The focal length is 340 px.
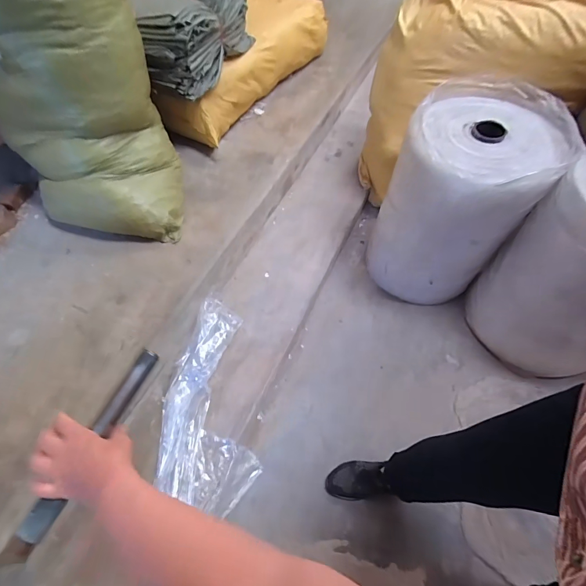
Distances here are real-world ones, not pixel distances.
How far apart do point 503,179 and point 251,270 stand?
2.861 ft

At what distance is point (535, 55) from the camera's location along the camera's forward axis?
1092 millimetres

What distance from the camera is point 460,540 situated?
1027 millimetres

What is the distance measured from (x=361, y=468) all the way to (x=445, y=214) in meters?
0.799

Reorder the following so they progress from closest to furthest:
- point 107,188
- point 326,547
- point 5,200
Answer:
point 326,547, point 107,188, point 5,200

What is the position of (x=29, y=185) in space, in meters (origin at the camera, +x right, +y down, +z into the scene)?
(-1.180, -0.477, 1.378)

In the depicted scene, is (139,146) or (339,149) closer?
(139,146)

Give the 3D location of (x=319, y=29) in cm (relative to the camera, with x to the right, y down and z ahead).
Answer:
(14.2, -157.9, 200.8)

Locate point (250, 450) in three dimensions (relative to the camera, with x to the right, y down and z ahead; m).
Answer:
(-0.144, 0.506, 1.082)

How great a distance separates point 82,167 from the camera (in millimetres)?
1158

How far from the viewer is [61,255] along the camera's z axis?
3.987ft

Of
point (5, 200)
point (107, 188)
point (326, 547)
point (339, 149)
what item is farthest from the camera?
point (339, 149)

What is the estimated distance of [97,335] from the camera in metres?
1.040

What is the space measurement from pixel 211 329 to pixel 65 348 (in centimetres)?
50.7

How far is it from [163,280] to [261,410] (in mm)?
587

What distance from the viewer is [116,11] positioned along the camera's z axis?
99.0 centimetres

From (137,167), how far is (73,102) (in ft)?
0.868

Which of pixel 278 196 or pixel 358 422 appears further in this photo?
pixel 278 196

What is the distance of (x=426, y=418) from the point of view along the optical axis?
119.4 cm

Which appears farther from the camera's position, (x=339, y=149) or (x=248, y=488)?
(x=339, y=149)

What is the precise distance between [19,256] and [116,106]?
2.269 feet

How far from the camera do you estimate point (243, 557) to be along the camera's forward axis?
10.61 inches

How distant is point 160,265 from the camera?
122.7 centimetres
